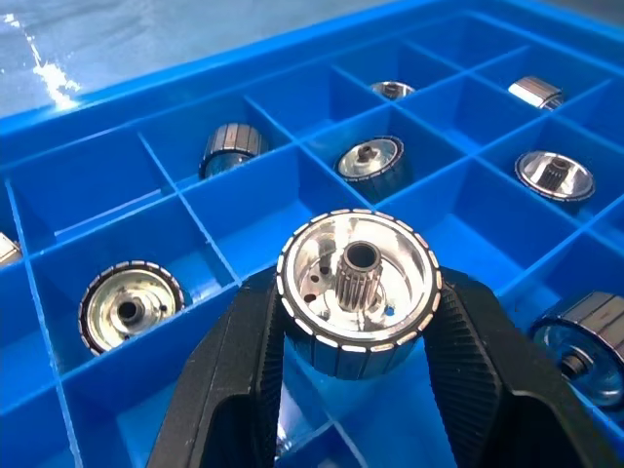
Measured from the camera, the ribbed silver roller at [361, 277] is 0.080 metres away.
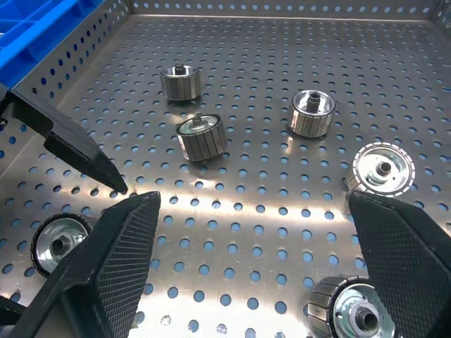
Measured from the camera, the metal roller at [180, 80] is 0.270 metres away.
